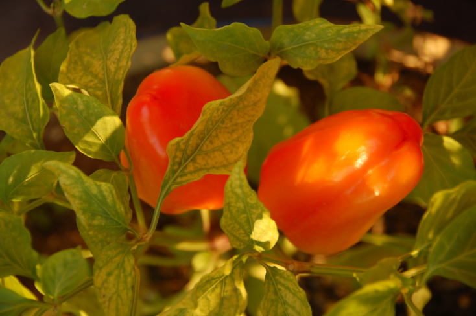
Hey, how wide's the green leaf at <219, 133>? Round it.

3 centimeters.

More than 10 centimeters wide: is that true of the glossy pepper at <341, 177>? Write 1 for yes and 0 for no.

0

How long is the glossy pepper at <341, 177> physically? Round it.

8 centimeters.

The green leaf at <219, 133> — how long is it? Round it.

8 centimeters.

Work out how far the yellow-green leaf at <318, 42> is from the glossy pepper at <341, 177>. Round it.

7 centimeters.

